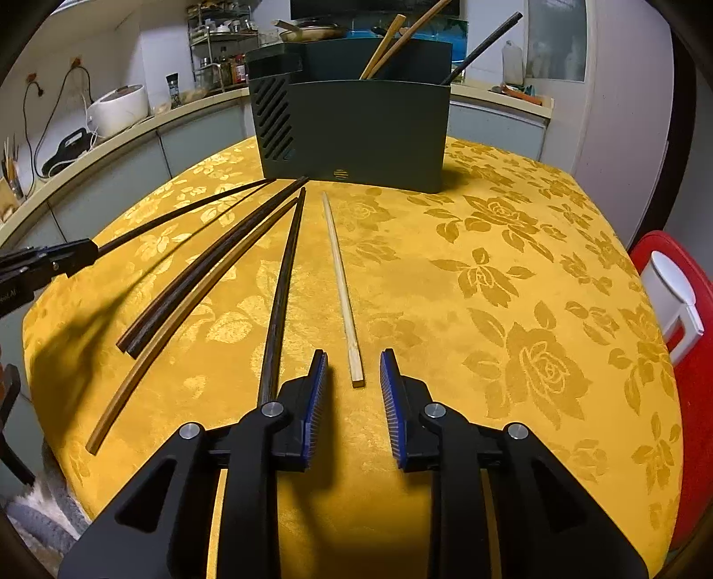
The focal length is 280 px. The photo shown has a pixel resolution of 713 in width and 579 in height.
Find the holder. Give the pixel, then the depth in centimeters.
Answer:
(366, 129), 23.0 centimeters

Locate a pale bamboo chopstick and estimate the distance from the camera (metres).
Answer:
[341,276], 0.173 metres

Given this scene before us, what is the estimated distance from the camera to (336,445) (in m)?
0.103

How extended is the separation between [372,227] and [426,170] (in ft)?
0.306

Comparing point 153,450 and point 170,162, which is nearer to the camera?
point 153,450

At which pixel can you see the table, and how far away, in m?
[535,290], 0.163 m

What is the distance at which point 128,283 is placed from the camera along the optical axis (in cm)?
17.8

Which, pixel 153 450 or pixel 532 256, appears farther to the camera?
pixel 532 256

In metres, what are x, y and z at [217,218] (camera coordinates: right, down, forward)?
(-0.133, -0.072, 0.237)

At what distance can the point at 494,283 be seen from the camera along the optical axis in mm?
168

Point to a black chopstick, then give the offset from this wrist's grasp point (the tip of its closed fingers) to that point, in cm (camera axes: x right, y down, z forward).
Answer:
(285,276), offset (-4.4, -4.7, 4.3)

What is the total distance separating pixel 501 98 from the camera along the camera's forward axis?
625 mm

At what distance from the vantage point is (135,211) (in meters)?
0.282

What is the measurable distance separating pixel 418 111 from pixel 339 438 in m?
0.253

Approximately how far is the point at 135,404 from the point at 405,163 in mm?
291

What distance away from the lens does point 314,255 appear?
19.1 cm

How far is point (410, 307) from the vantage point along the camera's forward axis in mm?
155

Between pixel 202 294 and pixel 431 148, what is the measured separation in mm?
230

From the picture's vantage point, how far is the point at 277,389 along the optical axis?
0.121m

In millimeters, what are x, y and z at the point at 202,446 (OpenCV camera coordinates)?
(-42, 42, 58)

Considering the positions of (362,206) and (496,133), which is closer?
(362,206)
